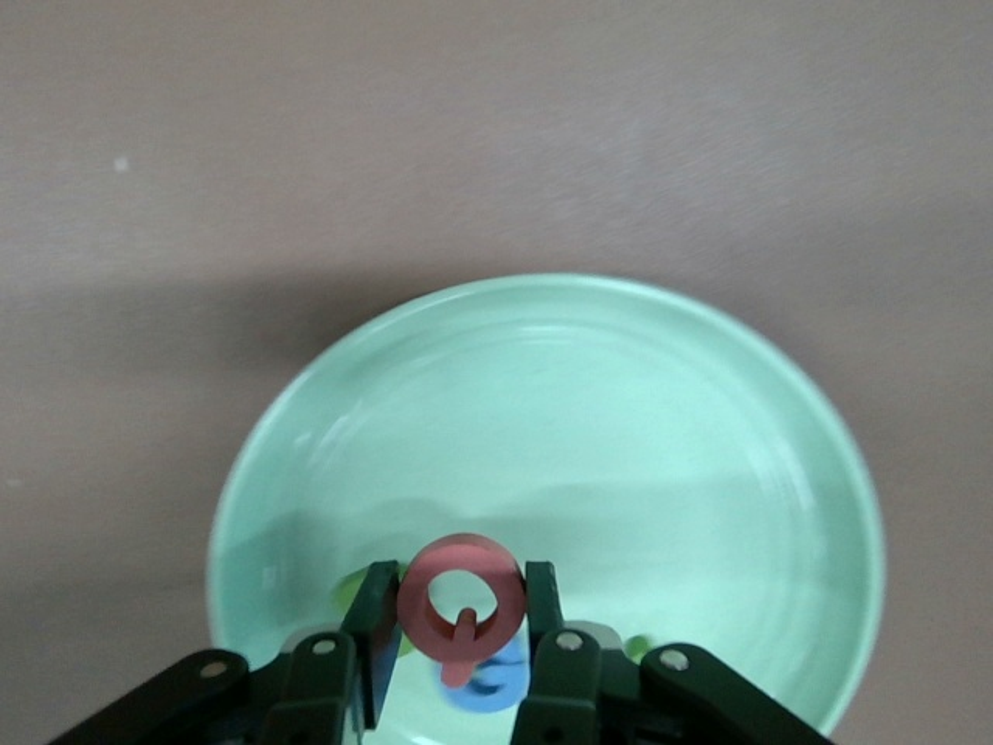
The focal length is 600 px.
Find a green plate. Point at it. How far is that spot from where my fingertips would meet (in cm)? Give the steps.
Where the fingertips would meet: pixel (460, 593), depth: about 16.4 cm
Green plate: pixel (601, 426), depth: about 18.5 cm
Ahead = object depth - fingertip depth = 18.5 - 16.4 = 2.1 cm
Right of the fingertips: about 4.2 cm
Down from the fingertips: about -4.4 cm
Straight-line distance = sqrt(ahead^2 + right^2 + down^2) = sqrt(2.1^2 + 4.2^2 + (-4.4)^2) = 6.4 cm
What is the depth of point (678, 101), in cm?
17.0
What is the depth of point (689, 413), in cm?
18.2
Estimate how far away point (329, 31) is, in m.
0.166
